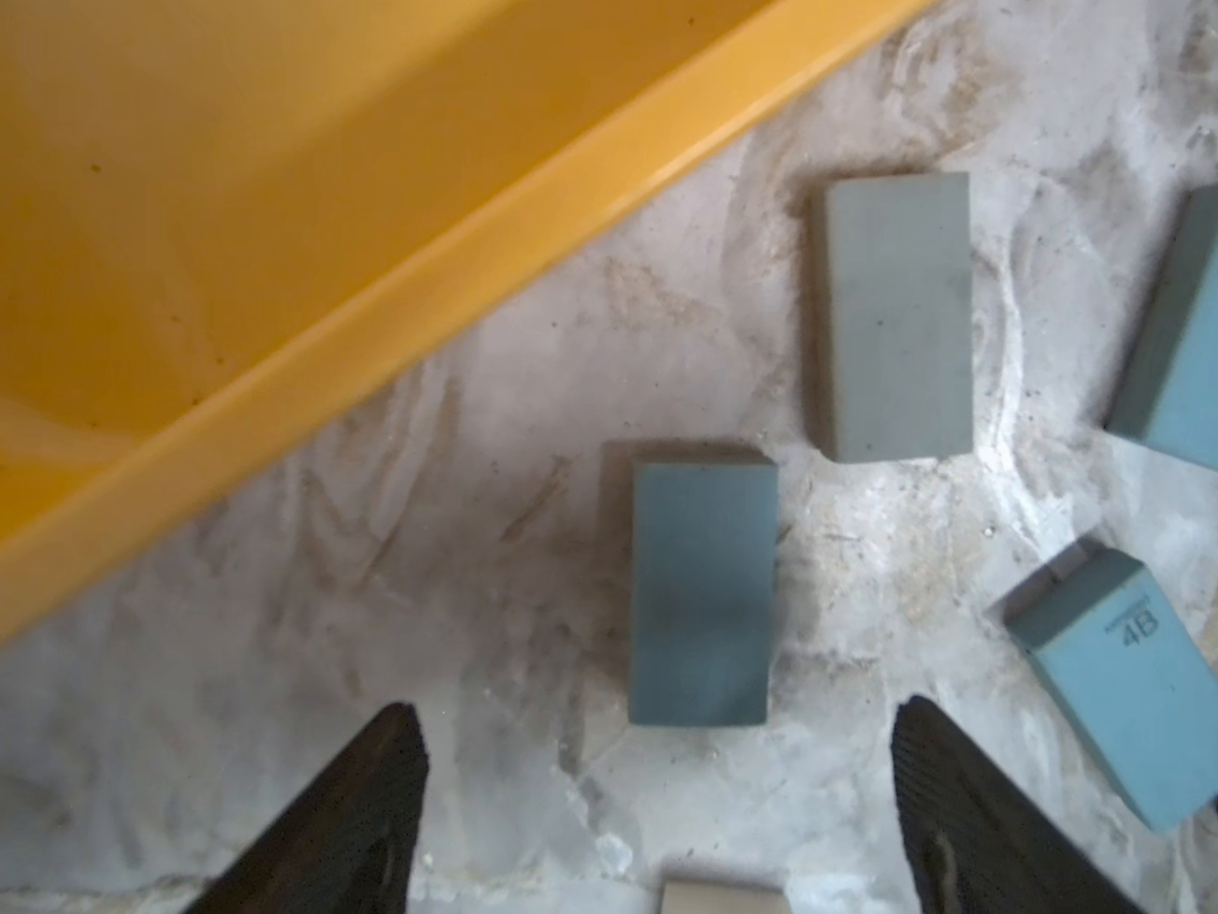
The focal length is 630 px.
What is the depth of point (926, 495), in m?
0.117
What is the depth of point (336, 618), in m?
0.114
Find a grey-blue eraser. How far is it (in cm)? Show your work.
Pixel: (704, 506)
Edges: (701, 726), (706, 462)
Size in the image = sqrt((706 - 701)**2 + (726 - 462)**2) = 264 px
Real size ~ 4.3 cm
Depth = focal length * real size / size in the image = 630 * 4.3 / 264 = 10.3 cm
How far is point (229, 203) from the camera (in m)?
0.102
